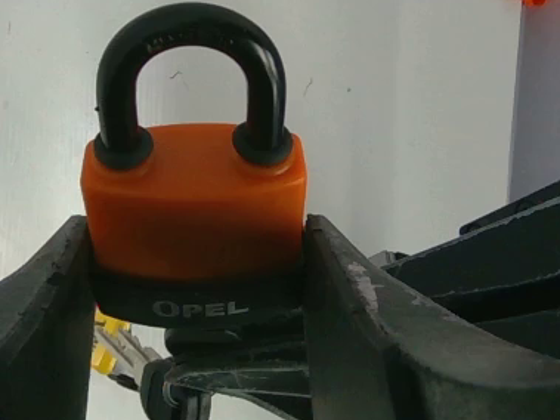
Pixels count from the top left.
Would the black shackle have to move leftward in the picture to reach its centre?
No.
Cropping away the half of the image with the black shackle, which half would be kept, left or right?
Right.
